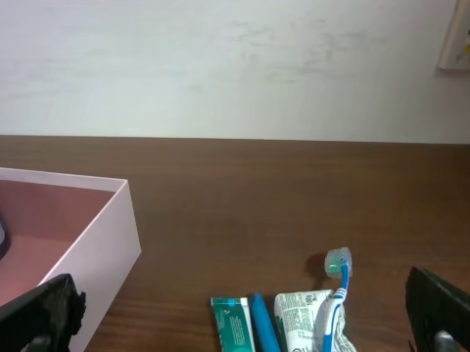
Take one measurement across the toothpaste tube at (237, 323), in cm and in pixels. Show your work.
Real span: about 2.7 cm
Edge pixels: (217, 327), (250, 322)
Apparent span = sqrt((250 - 217)^2 + (327 - 322)^2) = 33 px
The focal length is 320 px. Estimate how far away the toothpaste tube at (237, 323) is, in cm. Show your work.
Distance from the camera = focal length * real span / apparent span = 320 * 2.7 / 33 = 26.2 cm
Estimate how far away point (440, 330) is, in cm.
7.8
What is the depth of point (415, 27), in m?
0.520
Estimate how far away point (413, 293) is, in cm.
8.9
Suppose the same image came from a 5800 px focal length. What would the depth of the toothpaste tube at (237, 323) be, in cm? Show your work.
Distance from the camera = focal length * real span / apparent span = 5800 * 2.7 / 33 = 474.5 cm
